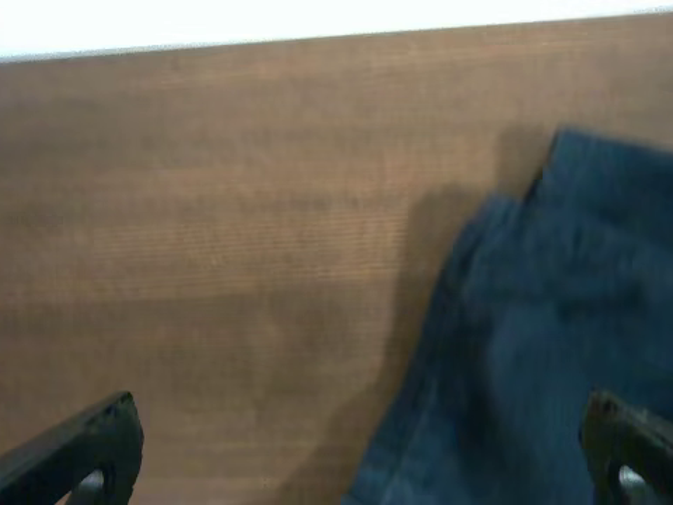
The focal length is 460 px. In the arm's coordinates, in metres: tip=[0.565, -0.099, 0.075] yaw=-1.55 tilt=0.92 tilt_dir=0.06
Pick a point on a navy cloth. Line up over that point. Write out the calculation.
Navy cloth: pixel (623, 286)
Going straight down, the gripper lands at: (371, 441)
Offset right in the picture ≈ 0.102 m
Offset up in the picture ≈ 0.057 m
Picture right, in the arm's axes = (cos(yaw), sin(yaw)) = (cos(-1.55), sin(-1.55)) = (0.021, -1.000)
Picture up, in the arm's axes = (-sin(yaw), cos(yaw)) = (1.000, 0.021)
Move = offset right · picture right + offset up · picture up = 0.102 · (0.021, -1.000) + 0.057 · (1.000, 0.021) = (0.059, -0.101) m
New position = tip + move = (0.565, -0.099) + (0.059, -0.101) = (0.624, -0.200) m
Distance to move = √(0.059² + (-0.101)²) = 0.117 m
Lined up before moving (within 0.02 m)? 0.117 ≥ 0.02, so no
